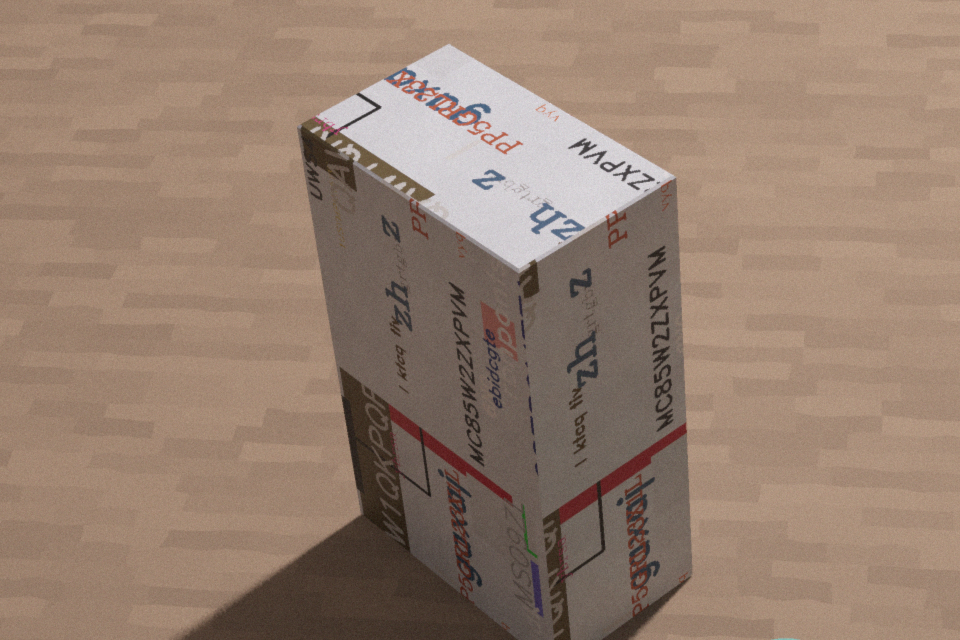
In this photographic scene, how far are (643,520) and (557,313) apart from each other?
10.8 centimetres

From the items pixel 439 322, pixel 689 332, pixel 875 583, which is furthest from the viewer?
pixel 689 332

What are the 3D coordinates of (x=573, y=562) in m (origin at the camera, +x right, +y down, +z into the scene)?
(0.030, 0.077, 0.752)

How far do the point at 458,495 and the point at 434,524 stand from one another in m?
0.029

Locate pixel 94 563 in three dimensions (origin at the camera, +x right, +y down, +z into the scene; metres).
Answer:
(-0.135, 0.085, 0.833)

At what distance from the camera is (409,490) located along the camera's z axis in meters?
0.798

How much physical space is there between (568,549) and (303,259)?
24.9 cm

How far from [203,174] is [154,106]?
0.196ft

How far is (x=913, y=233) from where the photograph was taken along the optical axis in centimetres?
93.4

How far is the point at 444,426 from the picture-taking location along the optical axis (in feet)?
2.470

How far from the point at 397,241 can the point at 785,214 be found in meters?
0.277

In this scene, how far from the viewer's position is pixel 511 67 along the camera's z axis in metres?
1.048

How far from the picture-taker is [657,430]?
0.750 metres

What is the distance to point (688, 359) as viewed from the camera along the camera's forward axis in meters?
0.888

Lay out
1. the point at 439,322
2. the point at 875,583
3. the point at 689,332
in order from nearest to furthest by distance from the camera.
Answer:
the point at 439,322, the point at 875,583, the point at 689,332

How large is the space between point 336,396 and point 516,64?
224 mm

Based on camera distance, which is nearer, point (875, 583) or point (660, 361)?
point (660, 361)

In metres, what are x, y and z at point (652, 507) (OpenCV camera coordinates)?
(0.056, 0.061, 0.768)

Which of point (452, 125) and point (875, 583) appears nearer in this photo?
point (452, 125)

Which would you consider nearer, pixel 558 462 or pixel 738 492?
pixel 558 462

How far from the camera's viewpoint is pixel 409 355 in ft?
2.454

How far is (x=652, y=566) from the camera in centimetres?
78.4

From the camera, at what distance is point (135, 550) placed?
0.836 meters
